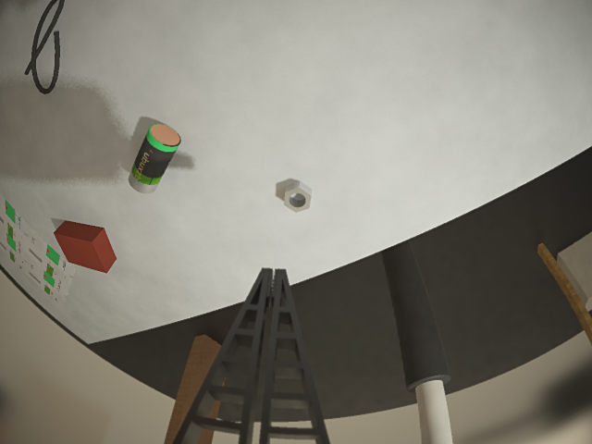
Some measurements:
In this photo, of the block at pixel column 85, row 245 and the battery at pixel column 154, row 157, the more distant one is the block.
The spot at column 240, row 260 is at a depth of 26 cm.
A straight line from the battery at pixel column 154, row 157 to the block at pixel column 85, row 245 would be 16 cm long.
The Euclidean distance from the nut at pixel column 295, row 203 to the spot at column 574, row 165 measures 180 cm.
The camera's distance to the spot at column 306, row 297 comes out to 168 cm.
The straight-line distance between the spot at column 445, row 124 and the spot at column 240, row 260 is 21 cm.
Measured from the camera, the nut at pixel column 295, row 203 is 21 cm away.
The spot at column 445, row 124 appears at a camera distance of 16 cm.
